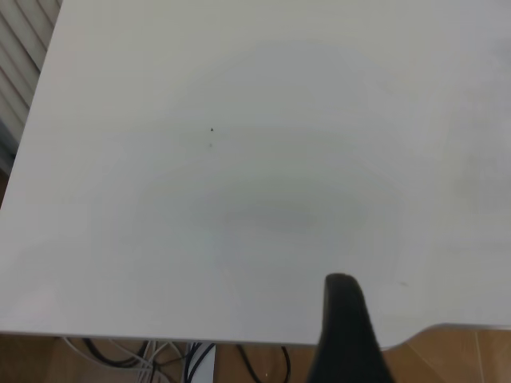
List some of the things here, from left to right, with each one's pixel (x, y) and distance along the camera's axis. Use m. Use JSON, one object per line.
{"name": "white radiator", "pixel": [26, 26], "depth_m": 0.690}
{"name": "black cable", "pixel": [132, 361], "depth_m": 1.292}

